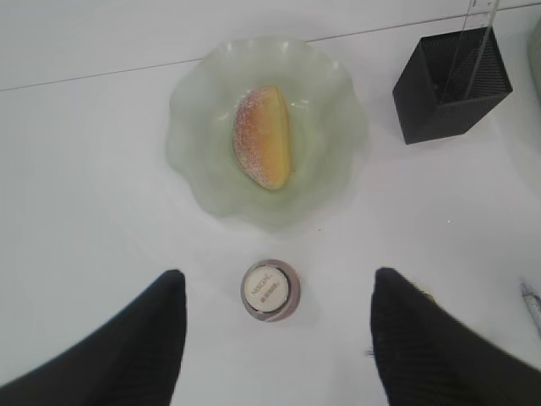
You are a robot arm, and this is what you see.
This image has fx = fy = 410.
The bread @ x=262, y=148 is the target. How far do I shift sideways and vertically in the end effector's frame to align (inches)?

left by 0.5 in, down by 1.7 in

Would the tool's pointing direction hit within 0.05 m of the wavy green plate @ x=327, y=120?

no

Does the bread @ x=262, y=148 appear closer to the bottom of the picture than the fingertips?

no

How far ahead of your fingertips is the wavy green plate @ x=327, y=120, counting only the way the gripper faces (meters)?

around 0.384 m

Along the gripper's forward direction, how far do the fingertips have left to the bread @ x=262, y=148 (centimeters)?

around 32.2 cm

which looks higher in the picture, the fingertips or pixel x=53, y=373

the fingertips

